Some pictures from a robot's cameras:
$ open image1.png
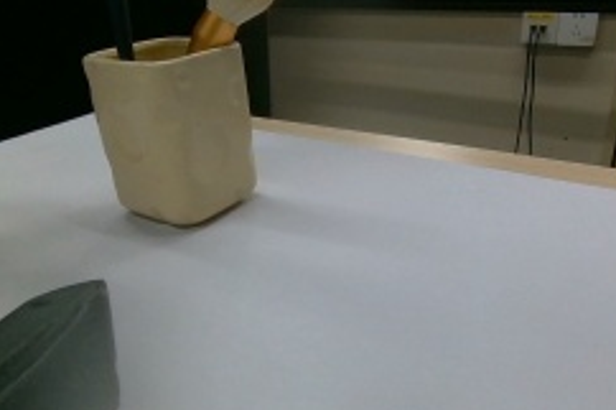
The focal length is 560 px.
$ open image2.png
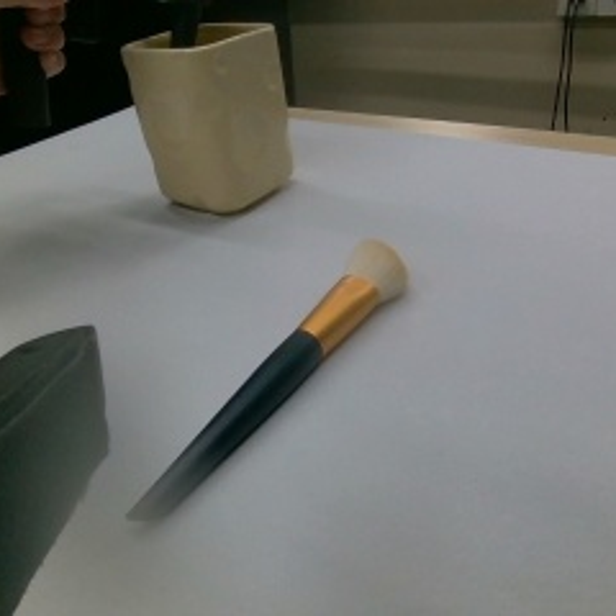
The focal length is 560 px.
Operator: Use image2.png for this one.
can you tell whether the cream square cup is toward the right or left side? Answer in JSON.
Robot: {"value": "left"}
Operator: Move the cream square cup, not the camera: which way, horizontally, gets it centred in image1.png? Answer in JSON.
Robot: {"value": "right"}
